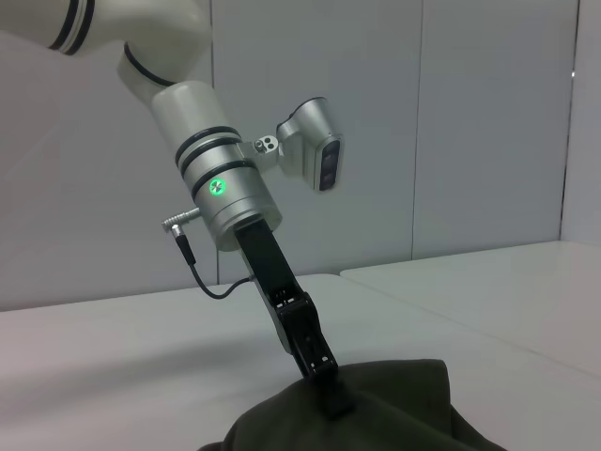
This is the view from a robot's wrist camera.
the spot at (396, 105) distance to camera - 103.1 cm
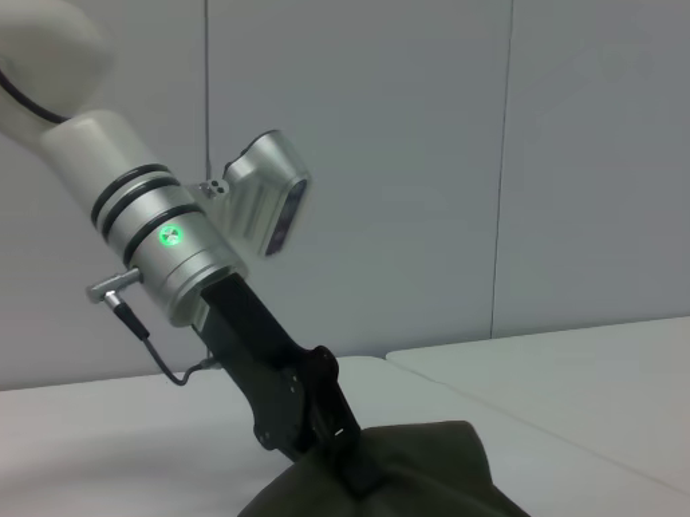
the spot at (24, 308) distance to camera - 81.2 cm
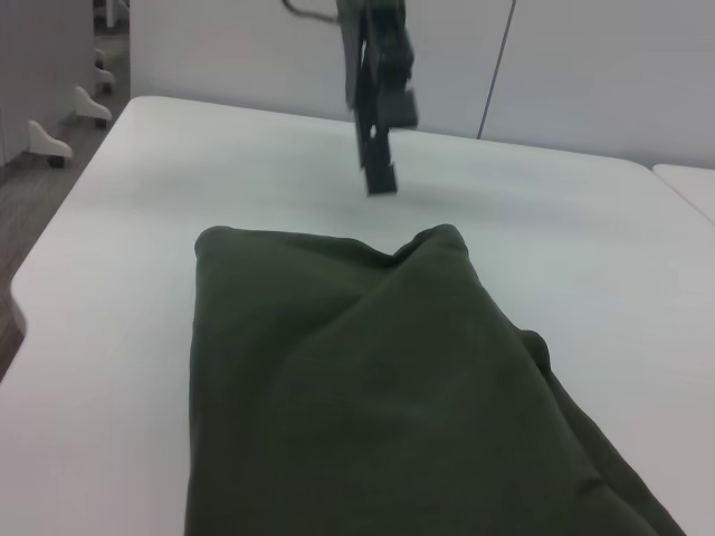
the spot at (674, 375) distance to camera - 44.0 cm
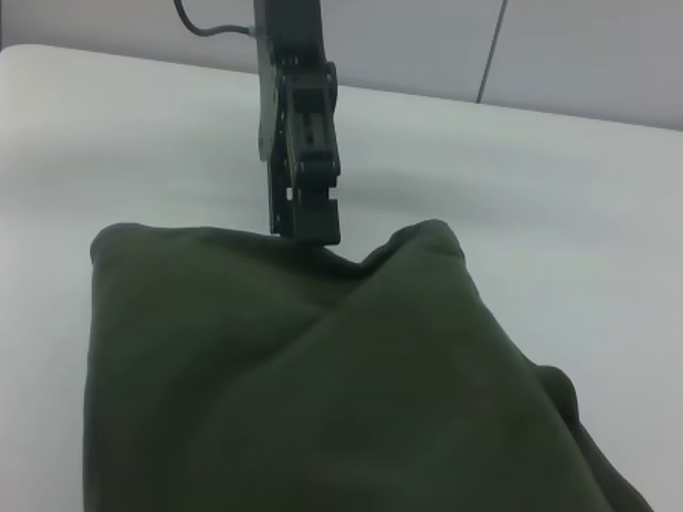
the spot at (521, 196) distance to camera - 65.4 cm
